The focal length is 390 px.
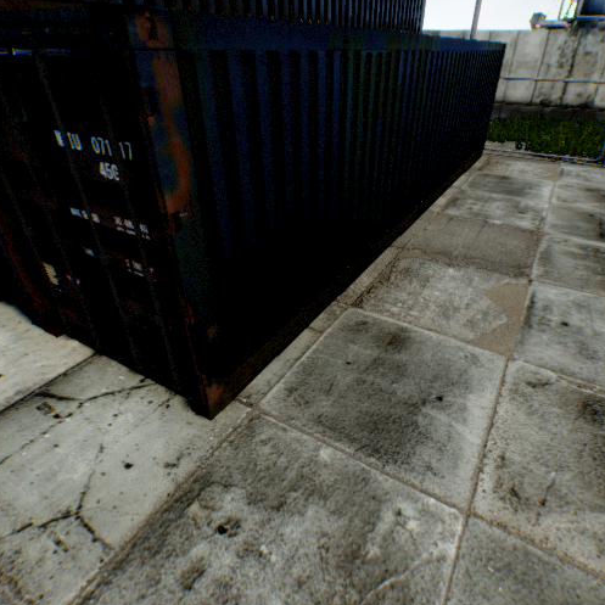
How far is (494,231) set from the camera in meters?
7.03

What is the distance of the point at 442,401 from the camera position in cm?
368

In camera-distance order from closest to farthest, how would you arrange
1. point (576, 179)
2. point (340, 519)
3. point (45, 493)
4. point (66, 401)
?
1. point (340, 519)
2. point (45, 493)
3. point (66, 401)
4. point (576, 179)

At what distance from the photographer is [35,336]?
4696 millimetres

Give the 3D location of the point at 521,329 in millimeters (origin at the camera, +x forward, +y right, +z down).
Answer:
(4576, 2667, 326)

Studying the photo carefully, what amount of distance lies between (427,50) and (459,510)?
6.00 metres

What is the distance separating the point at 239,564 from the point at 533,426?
2.68 m

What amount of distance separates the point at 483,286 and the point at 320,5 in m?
6.11

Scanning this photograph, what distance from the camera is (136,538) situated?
2.76 m

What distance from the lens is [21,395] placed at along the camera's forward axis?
393 cm

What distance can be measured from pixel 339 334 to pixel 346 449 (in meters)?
1.57

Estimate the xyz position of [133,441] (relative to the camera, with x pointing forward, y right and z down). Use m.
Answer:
(3.43, -1.43, 1.18)

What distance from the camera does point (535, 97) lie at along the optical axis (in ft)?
57.5

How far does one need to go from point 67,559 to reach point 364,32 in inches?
203

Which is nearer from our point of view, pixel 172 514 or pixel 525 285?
pixel 172 514

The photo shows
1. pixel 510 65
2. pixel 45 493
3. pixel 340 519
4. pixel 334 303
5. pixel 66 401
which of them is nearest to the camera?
pixel 340 519

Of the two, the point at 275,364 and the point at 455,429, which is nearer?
the point at 455,429

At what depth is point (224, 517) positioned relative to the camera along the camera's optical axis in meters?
2.85

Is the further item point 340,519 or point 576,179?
point 576,179

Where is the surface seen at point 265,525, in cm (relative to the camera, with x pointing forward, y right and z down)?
(279, -25, 157)

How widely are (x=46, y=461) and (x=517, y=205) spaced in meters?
9.06

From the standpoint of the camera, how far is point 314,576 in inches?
98.9

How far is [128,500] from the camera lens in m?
2.99
